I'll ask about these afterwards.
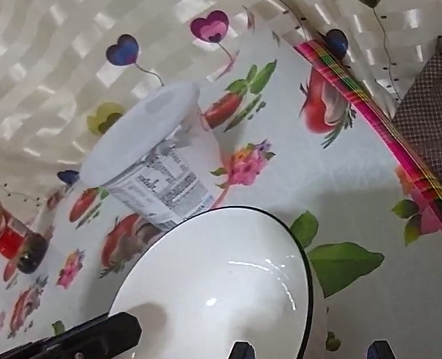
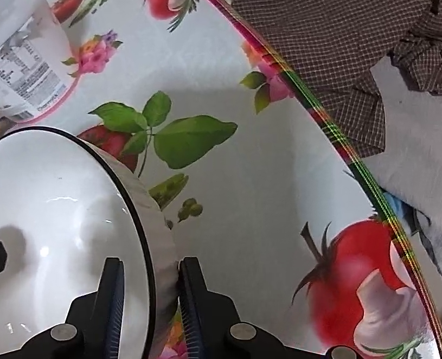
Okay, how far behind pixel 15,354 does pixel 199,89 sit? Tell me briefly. Compared with pixel 15,354, pixel 199,89 is farther from the lens by 153 millimetres.
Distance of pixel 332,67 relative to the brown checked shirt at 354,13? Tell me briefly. The real-world distance between the brown checked shirt at 354,13 and pixel 332,67 is approximately 87 millimetres.
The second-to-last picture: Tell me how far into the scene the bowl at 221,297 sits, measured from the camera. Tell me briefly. The distance between the lens and the bowl at 221,297 is 171 millimetres.
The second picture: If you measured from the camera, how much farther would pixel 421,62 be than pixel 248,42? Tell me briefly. The camera's distance to pixel 421,62 is greater than its distance to pixel 248,42 by 176 millimetres.
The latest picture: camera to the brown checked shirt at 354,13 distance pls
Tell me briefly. The camera is separated from the brown checked shirt at 354,13 by 384 millimetres.
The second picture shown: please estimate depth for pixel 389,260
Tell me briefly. In camera coordinates, pixel 389,260 has a depth of 142 millimetres.
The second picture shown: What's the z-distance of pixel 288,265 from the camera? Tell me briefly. Pixel 288,265 is at a depth of 157 millimetres.
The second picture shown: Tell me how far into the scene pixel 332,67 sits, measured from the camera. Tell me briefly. Pixel 332,67 is at a depth of 394 millimetres.
